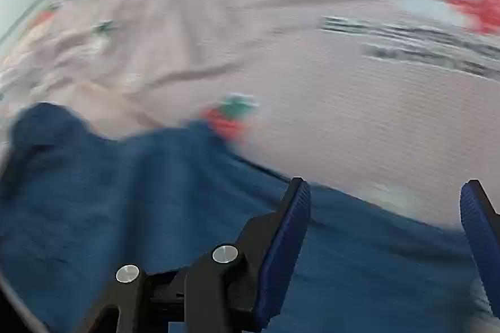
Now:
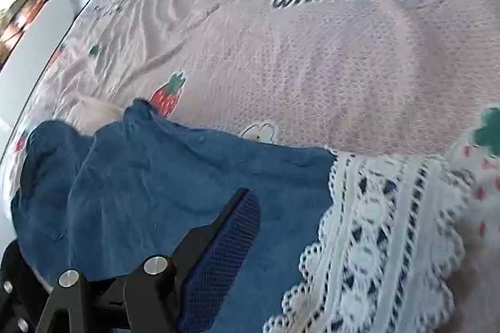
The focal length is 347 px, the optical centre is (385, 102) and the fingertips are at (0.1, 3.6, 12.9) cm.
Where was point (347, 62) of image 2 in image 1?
[477, 142]
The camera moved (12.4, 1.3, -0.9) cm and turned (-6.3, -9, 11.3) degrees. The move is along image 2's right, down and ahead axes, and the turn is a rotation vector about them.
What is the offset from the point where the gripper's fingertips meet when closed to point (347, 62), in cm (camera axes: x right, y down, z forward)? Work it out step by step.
Match in image 1: (477, 142)
Lens distortion: small
With the camera's turn undone = (477, 142) rotated by (6.3, 9, -11.3) degrees = (540, 80)
Disparity in x = 540 − 347 = 193 px
Pixels from centre = 540 − 385 = 155 px
Depth = (focal length × move right − pixels from centre × move ahead) / disparity = (347 × 12.4 − 155 × (-0.9)) / 193 = (4302.8 − (-139.5)) / 193 = 4442.3 / 193 = 23.0 cm
Right of the camera = (x − centre x) × depth / focal length = (347 − 385) × 23.0 / 347 = -2.5 cm
Down from the camera = (y − centre y) × depth / focal length = (62 − 102) × 23.0 / 347 = -2.7 cm
Offset = (right, down, depth) − fingertips = (-2.5, -2.7, 23.0) − (0.1, 3.6, 12.9) = (-2.6, -6.3, 10.1) cm
Between the fingers? no
